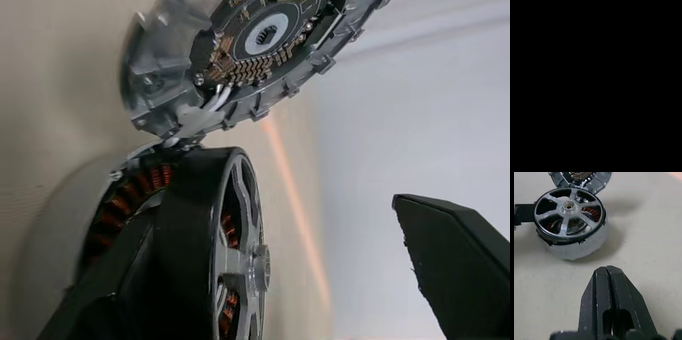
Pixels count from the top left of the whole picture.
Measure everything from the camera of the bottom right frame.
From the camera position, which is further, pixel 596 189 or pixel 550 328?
pixel 596 189

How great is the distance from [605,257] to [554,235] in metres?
0.073

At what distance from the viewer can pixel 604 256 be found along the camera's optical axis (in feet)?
0.604

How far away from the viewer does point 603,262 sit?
178 mm

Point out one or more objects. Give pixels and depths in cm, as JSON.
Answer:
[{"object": "motor housing", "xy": [576, 247], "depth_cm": 15.2}, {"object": "spoked rotor", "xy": [569, 216], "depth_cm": 15.3}]

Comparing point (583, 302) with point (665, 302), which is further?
point (665, 302)

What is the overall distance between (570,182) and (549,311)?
16.6cm

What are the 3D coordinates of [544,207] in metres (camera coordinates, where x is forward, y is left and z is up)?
(0.163, 0.065, 0.058)

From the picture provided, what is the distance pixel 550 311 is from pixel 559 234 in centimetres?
8.1

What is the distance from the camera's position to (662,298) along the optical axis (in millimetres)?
151

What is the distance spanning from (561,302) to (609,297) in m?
0.098

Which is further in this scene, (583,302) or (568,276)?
(568,276)

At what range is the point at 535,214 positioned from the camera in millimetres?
151

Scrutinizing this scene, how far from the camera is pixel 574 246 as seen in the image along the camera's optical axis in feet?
0.496

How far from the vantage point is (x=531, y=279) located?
163 mm

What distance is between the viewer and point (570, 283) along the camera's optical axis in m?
0.161

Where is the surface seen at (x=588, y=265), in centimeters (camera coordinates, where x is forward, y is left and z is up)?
(17.6, 1.3, -1.2)

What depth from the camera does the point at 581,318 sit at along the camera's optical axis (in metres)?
0.060
